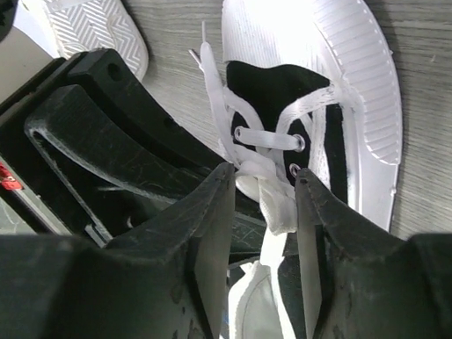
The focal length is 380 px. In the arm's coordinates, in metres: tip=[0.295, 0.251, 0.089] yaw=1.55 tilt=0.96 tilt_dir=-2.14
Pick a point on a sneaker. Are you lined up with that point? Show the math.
Sneaker: pixel (306, 106)
Spot straight below the gripper: (322, 148)
Error right in the image ≈ -0.010 m
Error up in the image ≈ 0.018 m
Image right, in the arm's axes = (cos(yaw), sin(yaw)) = (cos(1.55), sin(1.55)) = (0.021, 1.000)
Image up, in the arm's axes = (-sin(yaw), cos(yaw)) = (-1.000, 0.021)
Move = error right × image right + error up × image up = -0.010 × (0.021, 1.000) + 0.018 × (-1.000, 0.021) = (-0.018, -0.010) m
New position = tip + move = (0.295, 0.251) + (-0.018, -0.010) = (0.277, 0.241) m
Distance to move = √((-0.018)² + (-0.010)²) = 0.021 m
Lined up (within 0.02 m)? 0.021 ≥ 0.02, so no
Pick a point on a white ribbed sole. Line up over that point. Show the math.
White ribbed sole: pixel (298, 19)
Spot straight below the gripper: (322, 148)
Error right in the image ≈ -0.019 m
Error up in the image ≈ 0.054 m
Image right, in the arm's axes = (cos(yaw), sin(yaw)) = (cos(1.55), sin(1.55)) = (0.021, 1.000)
Image up, in the arm's axes = (-sin(yaw), cos(yaw)) = (-1.000, 0.021)
Move = error right × image right + error up × image up = -0.019 × (0.021, 1.000) + 0.054 × (-1.000, 0.021) = (-0.054, -0.018) m
New position = tip + move = (0.295, 0.251) + (-0.054, -0.018) = (0.241, 0.233) m
Distance to move = √((-0.054)² + (-0.018)²) = 0.057 m
Lined up already (within 0.02 m)? 0.057 ≥ 0.02, so no
